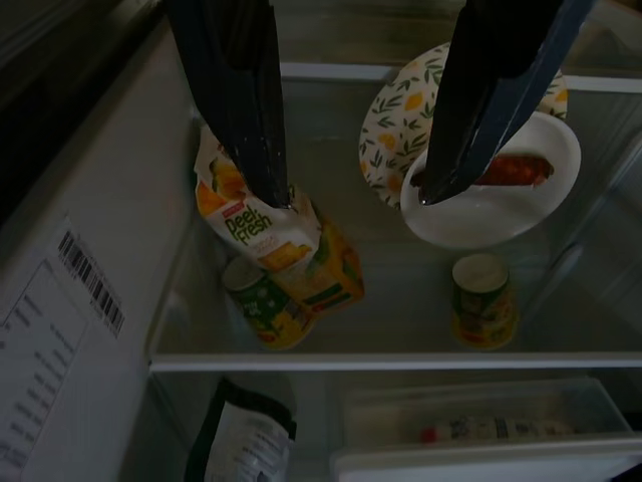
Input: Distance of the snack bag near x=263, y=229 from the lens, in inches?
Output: 9.9
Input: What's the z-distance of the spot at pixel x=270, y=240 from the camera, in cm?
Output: 25.6
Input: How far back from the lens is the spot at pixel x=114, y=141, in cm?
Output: 15.7
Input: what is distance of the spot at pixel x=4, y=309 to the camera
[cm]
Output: 10.2
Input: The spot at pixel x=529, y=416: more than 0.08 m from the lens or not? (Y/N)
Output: Y
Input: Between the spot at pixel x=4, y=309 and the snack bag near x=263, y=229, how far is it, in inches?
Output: 6.2
